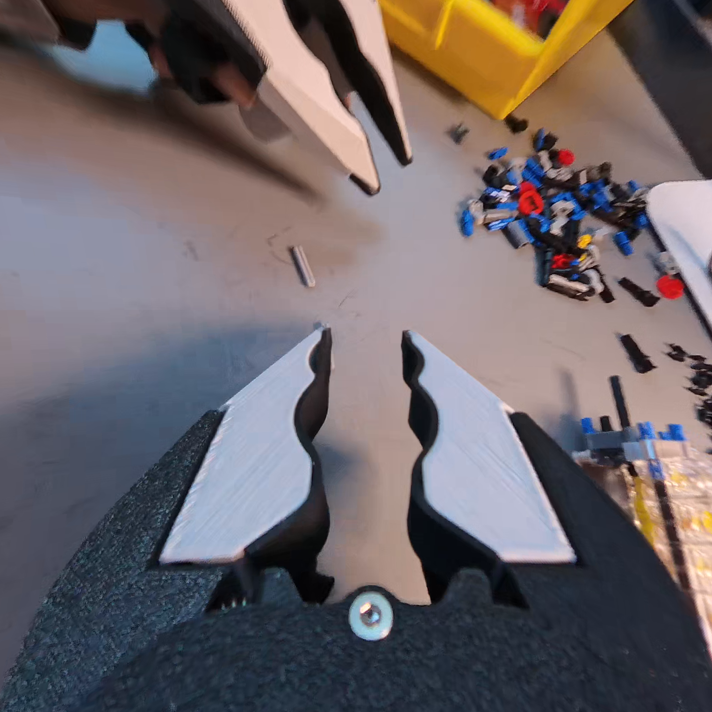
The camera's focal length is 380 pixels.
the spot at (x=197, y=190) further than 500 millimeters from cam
no
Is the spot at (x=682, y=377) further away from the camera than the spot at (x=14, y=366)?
yes
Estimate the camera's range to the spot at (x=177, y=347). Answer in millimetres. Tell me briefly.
The spot at (x=177, y=347) sits about 177 millimeters away.
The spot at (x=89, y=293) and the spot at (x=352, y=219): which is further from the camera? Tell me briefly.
The spot at (x=352, y=219) is further away.
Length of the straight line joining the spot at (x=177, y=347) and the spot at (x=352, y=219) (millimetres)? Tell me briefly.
~117 millimeters
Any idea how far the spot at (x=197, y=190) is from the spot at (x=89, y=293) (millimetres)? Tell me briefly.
That's roughly 77 millimeters.
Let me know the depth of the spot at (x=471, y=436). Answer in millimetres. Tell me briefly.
That's 85 millimeters.
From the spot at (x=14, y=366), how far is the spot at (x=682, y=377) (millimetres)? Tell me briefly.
333 millimeters
